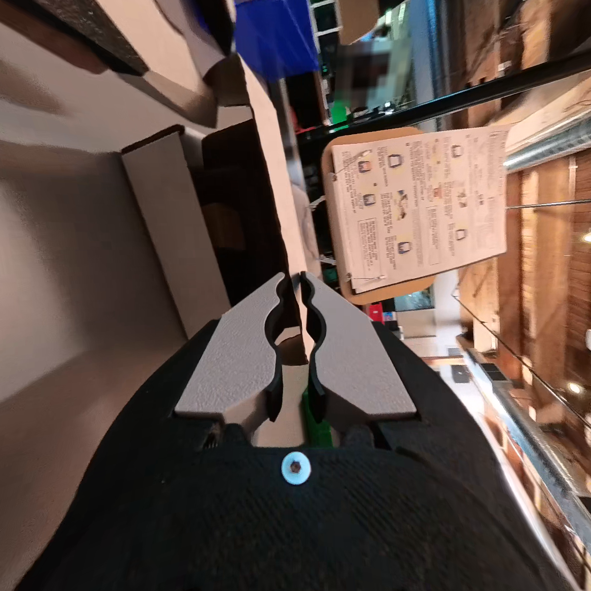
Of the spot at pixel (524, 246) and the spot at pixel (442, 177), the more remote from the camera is the spot at pixel (524, 246).
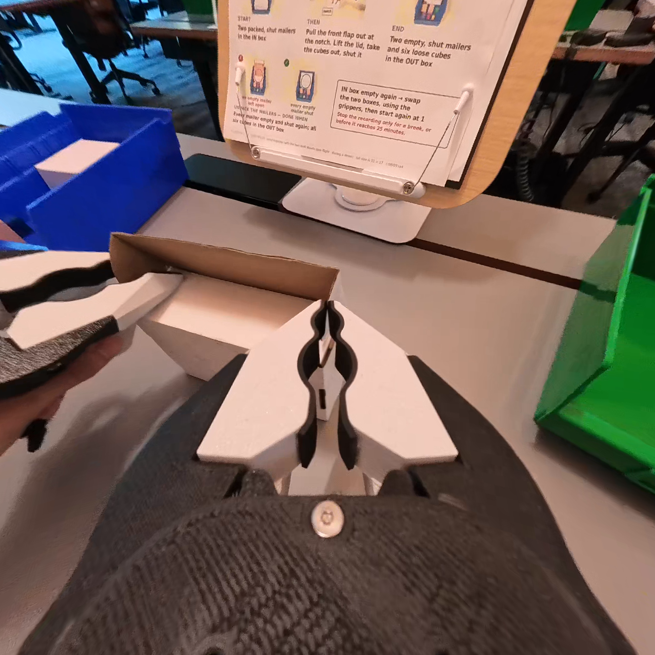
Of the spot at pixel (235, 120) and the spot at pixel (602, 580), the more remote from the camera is the spot at pixel (235, 120).
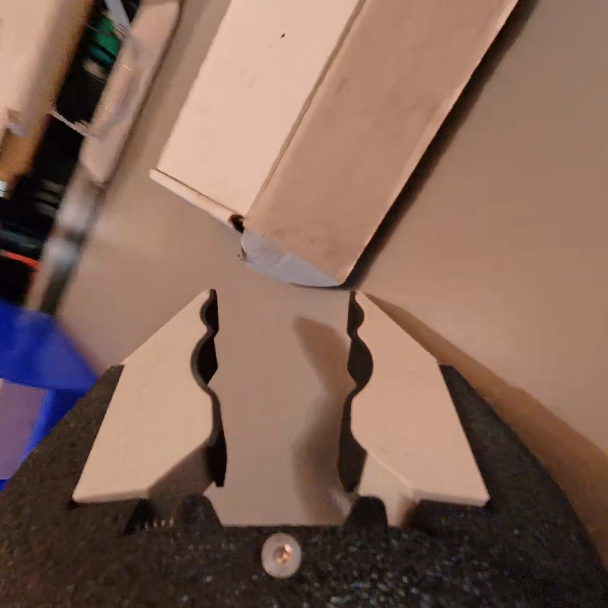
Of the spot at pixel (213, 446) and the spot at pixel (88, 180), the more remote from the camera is the spot at pixel (88, 180).
